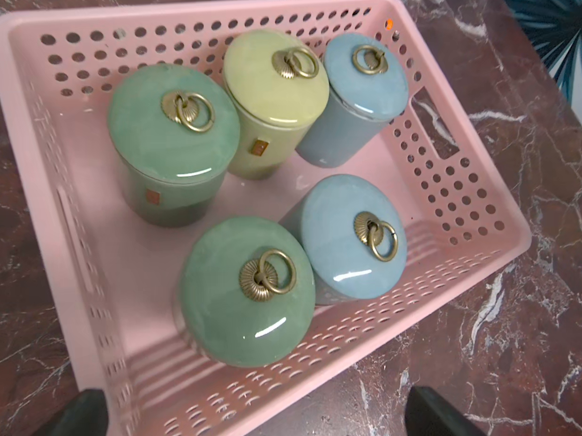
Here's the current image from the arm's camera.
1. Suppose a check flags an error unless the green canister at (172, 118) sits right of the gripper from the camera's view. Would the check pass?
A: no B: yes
A
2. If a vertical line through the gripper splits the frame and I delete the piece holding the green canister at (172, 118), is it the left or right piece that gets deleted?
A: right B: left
B
